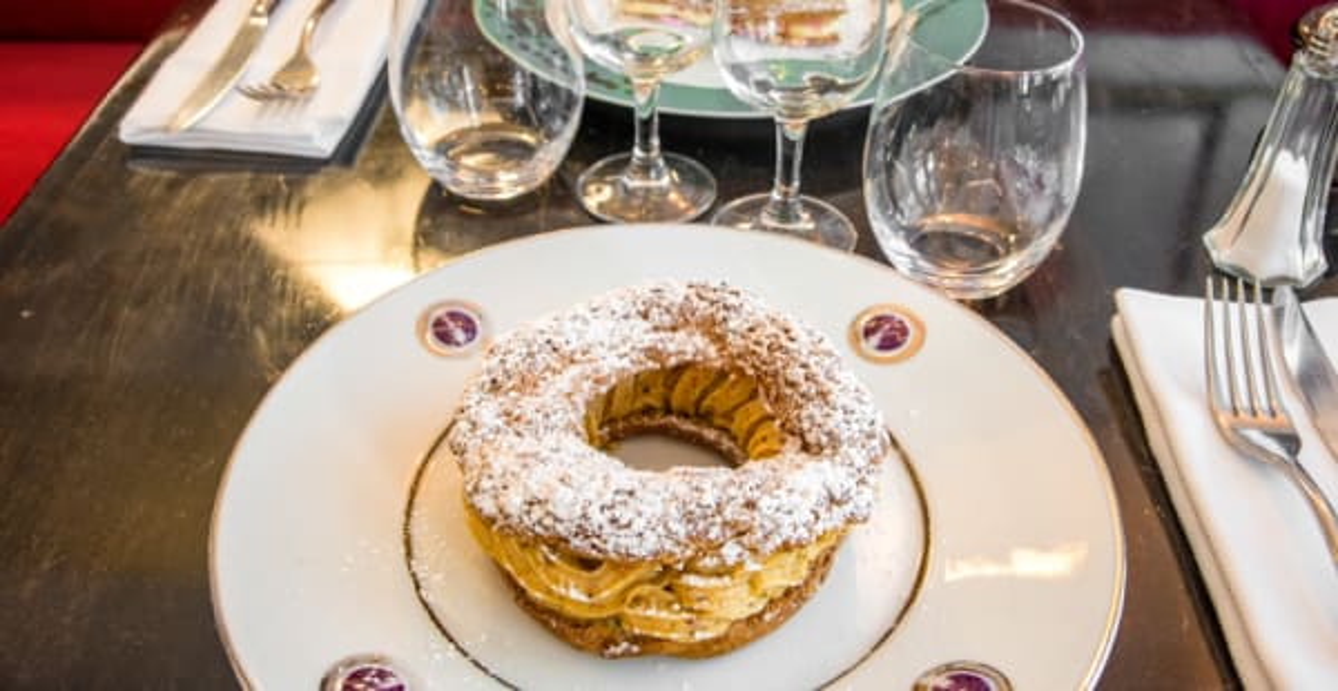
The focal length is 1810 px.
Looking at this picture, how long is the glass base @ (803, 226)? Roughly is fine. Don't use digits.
five centimetres
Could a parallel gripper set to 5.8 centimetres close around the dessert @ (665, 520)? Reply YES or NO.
NO
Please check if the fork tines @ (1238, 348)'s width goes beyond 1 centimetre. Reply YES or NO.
YES
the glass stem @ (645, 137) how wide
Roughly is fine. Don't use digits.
one centimetre
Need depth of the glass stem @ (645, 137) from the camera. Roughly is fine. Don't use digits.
seventy-three centimetres
